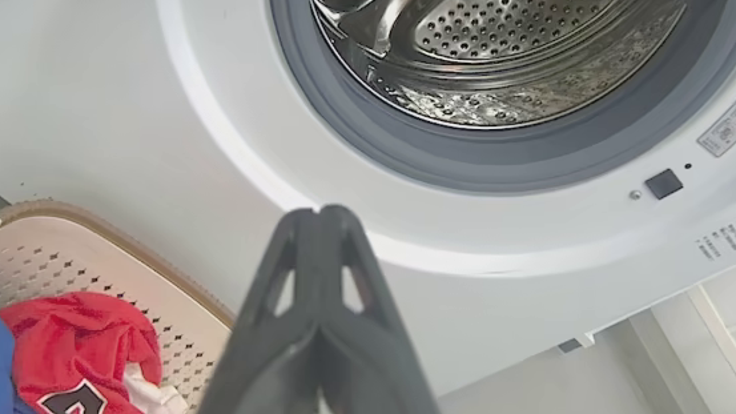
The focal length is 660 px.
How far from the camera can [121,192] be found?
0.57 m

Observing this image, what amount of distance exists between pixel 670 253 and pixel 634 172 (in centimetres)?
7.9

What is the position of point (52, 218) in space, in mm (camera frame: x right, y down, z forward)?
(-240, 9, 485)

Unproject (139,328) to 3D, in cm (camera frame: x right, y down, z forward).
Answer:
(-19.8, 10.4, 55.8)

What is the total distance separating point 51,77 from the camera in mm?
504

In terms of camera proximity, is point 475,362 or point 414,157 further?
point 475,362

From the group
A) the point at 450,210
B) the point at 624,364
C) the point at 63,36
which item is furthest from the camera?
the point at 624,364

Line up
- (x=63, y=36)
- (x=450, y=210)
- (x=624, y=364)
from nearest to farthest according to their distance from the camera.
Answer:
(x=63, y=36) < (x=450, y=210) < (x=624, y=364)

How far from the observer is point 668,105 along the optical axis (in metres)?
0.49

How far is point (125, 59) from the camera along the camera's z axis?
486mm

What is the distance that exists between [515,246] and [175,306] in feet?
0.99

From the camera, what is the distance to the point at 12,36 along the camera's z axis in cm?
48.6

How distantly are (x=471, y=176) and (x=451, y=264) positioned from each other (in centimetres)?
9.0

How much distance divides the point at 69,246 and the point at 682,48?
497 millimetres

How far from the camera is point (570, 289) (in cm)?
58.6

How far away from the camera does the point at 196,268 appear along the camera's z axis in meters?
0.61

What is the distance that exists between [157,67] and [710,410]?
5.526ft

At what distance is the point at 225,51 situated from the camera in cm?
49.4

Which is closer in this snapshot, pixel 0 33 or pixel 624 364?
pixel 0 33

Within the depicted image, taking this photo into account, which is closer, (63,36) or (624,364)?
(63,36)

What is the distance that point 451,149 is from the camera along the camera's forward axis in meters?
0.55

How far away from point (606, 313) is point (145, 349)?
0.41 metres

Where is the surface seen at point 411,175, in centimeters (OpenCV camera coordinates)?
(3.6, -2.7, 55.0)
